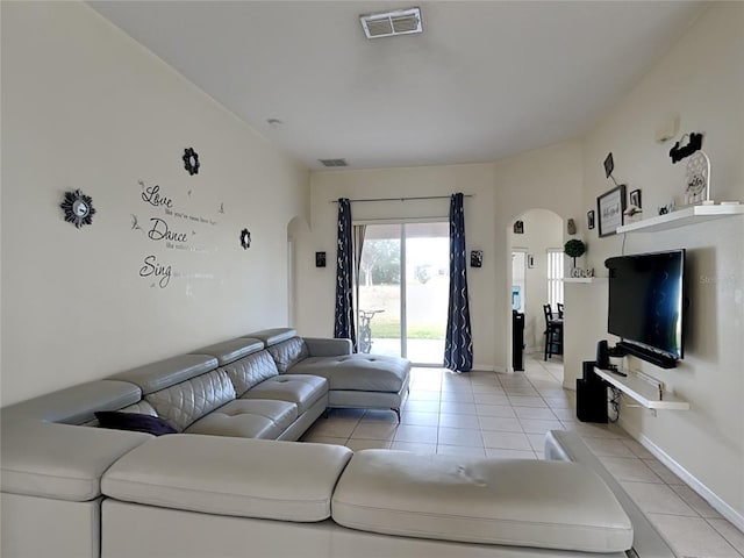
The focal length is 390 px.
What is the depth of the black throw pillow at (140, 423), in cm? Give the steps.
Edge pixels: (95, 417), (176, 430)
Real span ≈ 39.3 cm
Apparent span = √((176 - 95)² + (430 - 417)²) = 82 px
Distance from the camera = focal length · real span / apparent span = 390 · 39.3 / 82 = 186.9 cm
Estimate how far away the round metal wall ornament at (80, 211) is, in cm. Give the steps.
Edge pixels: (77, 189), (77, 228)
Real span ≈ 22.4 cm
Apparent span = 228 - 189 = 39 px
Distance from the camera = focal length · real span / apparent span = 390 · 22.4 / 39 = 224.0 cm
